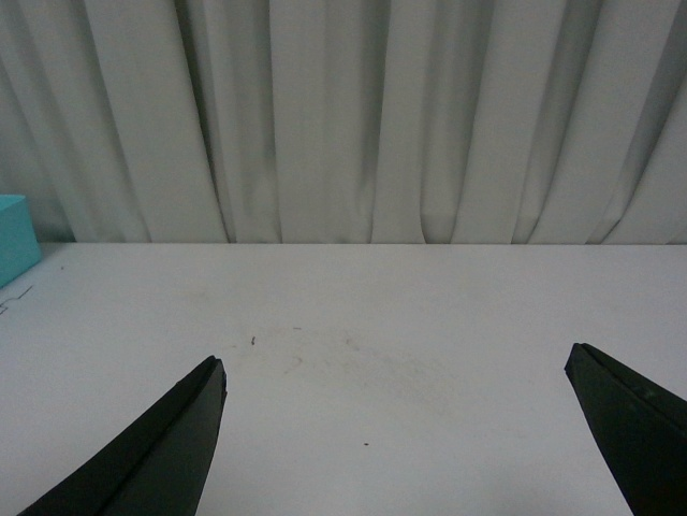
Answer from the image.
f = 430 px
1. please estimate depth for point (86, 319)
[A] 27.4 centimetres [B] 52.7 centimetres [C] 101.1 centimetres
[B] 52.7 centimetres
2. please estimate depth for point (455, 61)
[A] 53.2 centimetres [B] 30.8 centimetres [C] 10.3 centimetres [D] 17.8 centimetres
[A] 53.2 centimetres
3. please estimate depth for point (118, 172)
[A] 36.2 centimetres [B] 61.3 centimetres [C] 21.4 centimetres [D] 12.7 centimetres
[B] 61.3 centimetres
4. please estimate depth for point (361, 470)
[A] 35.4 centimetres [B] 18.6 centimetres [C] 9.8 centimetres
[A] 35.4 centimetres
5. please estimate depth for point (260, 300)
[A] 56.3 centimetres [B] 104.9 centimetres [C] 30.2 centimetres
[A] 56.3 centimetres
